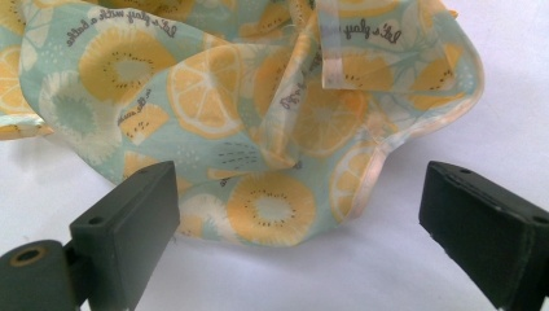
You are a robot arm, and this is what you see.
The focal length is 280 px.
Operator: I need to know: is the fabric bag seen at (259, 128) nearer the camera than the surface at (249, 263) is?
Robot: Yes.
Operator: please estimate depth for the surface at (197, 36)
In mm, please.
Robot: Around 140mm.
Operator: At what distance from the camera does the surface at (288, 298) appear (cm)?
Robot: Around 15.8cm.
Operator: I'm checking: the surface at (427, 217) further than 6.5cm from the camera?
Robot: Yes.
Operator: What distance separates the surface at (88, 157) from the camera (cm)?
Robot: Around 15.3cm.
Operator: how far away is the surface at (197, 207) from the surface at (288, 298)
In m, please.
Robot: Around 0.072m.
